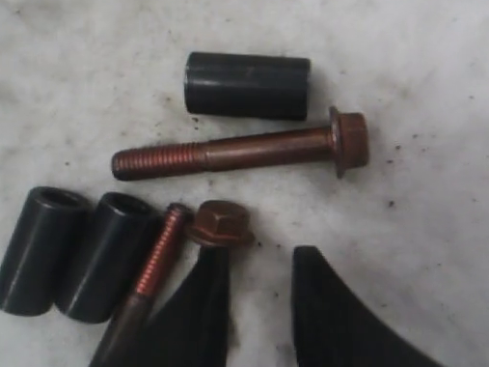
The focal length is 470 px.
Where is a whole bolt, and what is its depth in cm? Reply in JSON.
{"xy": [242, 151], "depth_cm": 13.2}
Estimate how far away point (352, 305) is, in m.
0.09
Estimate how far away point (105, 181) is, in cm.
14.5
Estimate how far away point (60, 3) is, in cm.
14.2
